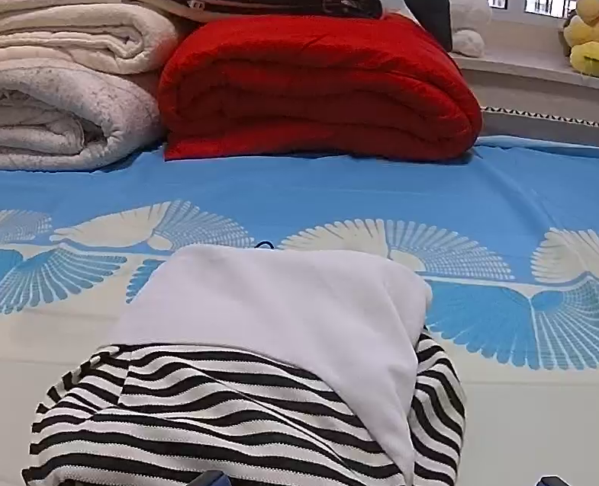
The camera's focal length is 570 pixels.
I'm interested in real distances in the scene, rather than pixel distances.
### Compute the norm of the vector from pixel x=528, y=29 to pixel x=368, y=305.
Roughly 78.2 in.

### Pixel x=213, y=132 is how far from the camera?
Maybe 40.7 in.

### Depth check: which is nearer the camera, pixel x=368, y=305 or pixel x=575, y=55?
That's pixel x=368, y=305.

